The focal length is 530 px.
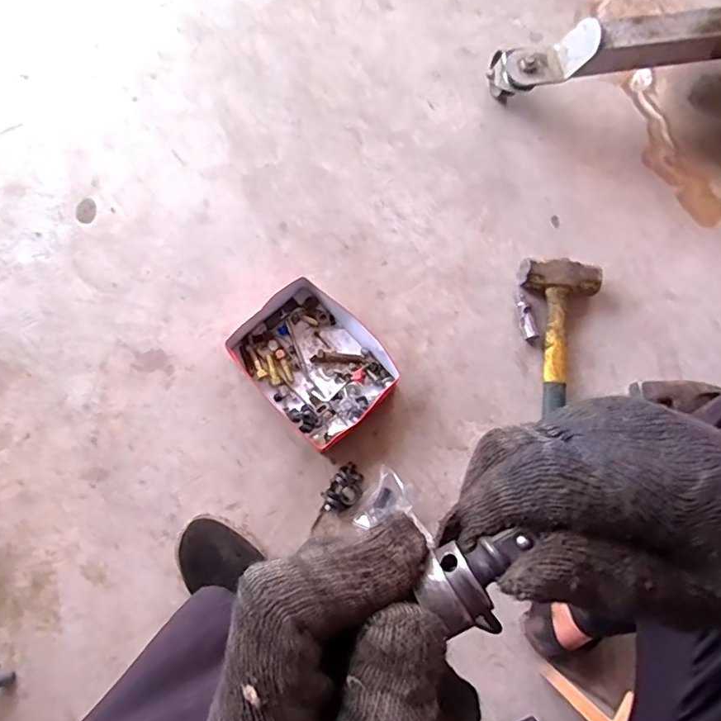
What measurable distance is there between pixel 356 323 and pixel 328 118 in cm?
36.9

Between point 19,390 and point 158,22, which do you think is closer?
point 19,390

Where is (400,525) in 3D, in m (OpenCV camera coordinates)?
(0.012, 0.054, 0.173)

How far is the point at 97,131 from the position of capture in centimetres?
83.0

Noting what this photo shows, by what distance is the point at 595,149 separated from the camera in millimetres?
885

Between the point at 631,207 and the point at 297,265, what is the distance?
0.535m

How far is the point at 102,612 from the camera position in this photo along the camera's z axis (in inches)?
26.08

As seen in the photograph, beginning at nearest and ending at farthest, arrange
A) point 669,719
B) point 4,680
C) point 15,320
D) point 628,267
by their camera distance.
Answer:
point 669,719, point 4,680, point 15,320, point 628,267

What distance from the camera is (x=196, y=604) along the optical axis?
0.526m

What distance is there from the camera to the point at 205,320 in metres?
0.766

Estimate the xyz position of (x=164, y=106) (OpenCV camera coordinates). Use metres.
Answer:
(-0.327, -0.420, 0.849)

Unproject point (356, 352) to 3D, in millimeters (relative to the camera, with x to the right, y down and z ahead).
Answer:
(-9, -12, 764)

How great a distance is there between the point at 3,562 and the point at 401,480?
553mm

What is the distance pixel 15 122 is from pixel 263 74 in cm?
42.2

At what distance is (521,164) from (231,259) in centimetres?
48.4

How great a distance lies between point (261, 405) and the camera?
2.436 ft

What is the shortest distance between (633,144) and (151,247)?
2.584 ft

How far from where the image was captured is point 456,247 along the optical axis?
32.60 inches

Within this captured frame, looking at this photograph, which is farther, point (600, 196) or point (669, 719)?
point (600, 196)

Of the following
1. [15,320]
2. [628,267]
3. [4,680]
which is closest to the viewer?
[4,680]

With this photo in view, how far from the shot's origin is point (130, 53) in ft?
2.858

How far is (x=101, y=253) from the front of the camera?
2.583 feet
